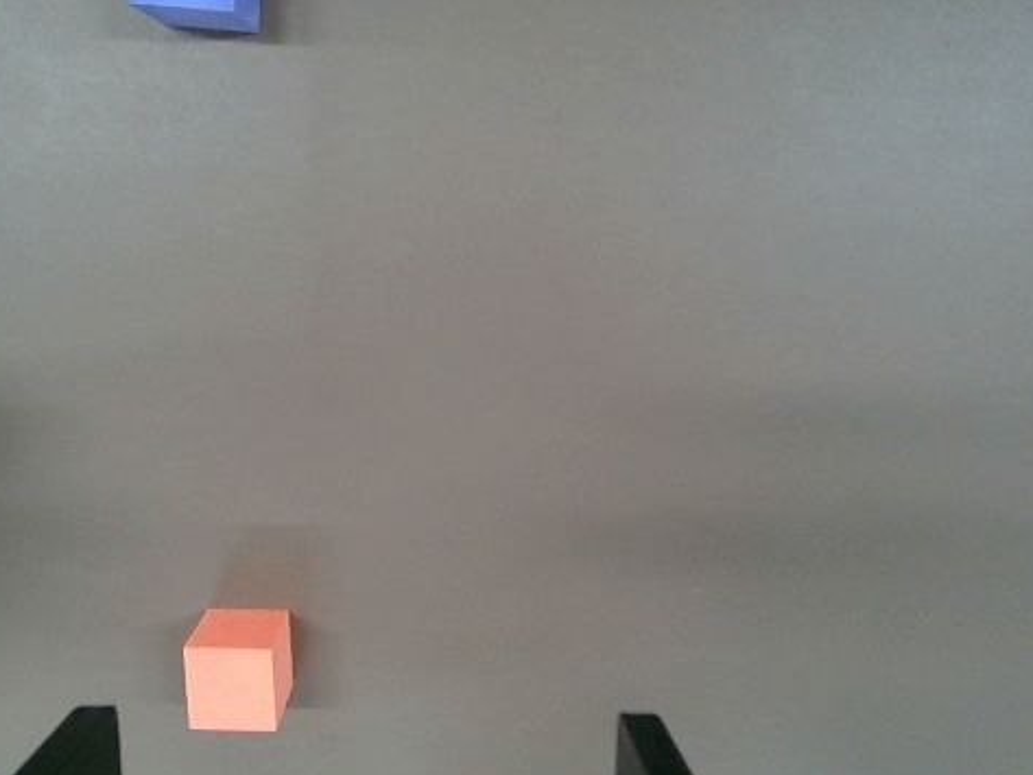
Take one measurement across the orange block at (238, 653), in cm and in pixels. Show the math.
Physical span ≈ 8.2 cm
Edges: (238, 610), (238, 730)
Apparent span = 730 - 610 = 120 px
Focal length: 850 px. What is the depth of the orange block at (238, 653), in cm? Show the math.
Depth = focal length * physical span / apparent span = 850 * 8.2 / 120 = 58.1 cm
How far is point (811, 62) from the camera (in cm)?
51.6
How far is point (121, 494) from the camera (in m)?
0.598
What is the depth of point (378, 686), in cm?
63.1
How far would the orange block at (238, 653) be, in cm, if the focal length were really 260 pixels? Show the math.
Depth = focal length * physical span / apparent span = 260 * 8.2 / 120 = 17.8 cm
